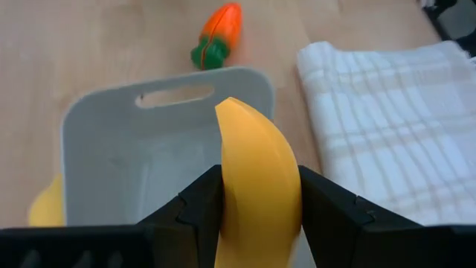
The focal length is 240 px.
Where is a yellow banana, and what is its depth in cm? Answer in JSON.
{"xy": [256, 149], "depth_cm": 8.3}
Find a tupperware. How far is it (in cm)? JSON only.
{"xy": [178, 141], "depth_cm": 22.5}
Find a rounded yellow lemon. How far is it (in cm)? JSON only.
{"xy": [44, 210], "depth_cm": 16.3}
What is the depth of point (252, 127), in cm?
8.6
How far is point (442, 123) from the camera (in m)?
0.251
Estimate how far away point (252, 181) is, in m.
0.081
